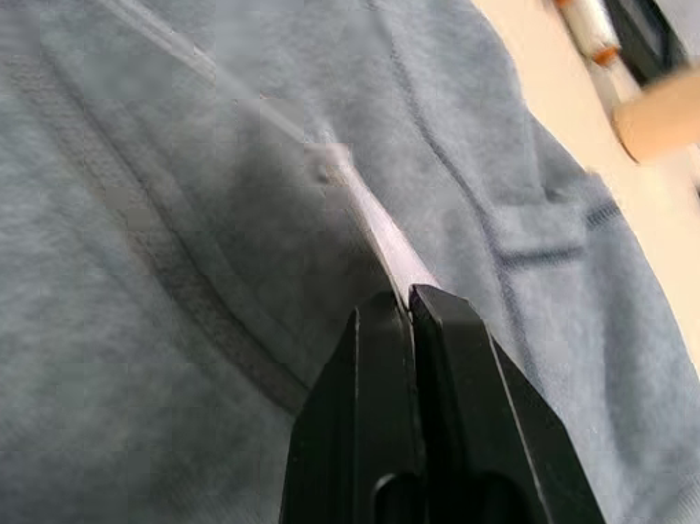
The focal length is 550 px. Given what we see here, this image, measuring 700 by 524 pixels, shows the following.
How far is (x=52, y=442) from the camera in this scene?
3.28 inches

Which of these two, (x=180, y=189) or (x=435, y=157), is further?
(x=435, y=157)

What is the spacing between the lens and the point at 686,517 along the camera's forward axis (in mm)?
223

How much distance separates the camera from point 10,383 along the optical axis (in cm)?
8.3

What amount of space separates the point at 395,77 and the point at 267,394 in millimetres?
109

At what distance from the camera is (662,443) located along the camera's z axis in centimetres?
22.4

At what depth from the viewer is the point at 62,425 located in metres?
0.08

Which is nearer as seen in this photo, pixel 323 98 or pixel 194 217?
pixel 194 217

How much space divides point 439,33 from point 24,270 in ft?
0.54

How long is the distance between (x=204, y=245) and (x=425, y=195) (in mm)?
77

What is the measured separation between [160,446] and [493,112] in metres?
0.17

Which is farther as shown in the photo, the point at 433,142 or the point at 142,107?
the point at 433,142

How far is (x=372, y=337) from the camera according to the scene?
7.5cm

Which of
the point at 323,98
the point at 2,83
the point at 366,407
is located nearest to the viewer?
the point at 366,407

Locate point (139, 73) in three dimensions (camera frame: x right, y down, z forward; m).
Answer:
(-0.043, -0.039, 0.110)

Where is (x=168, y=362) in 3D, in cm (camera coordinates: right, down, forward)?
(-3.2, 1.8, 9.5)

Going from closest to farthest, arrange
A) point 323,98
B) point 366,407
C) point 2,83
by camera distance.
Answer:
point 366,407 < point 2,83 < point 323,98

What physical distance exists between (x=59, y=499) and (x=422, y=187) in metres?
0.12

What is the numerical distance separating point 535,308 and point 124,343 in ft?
0.44

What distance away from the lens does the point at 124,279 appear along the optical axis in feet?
0.31

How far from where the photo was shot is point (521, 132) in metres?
0.21

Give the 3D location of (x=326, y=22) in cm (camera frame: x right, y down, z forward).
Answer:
(-0.7, -7.1, 16.0)

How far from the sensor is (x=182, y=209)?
107 millimetres
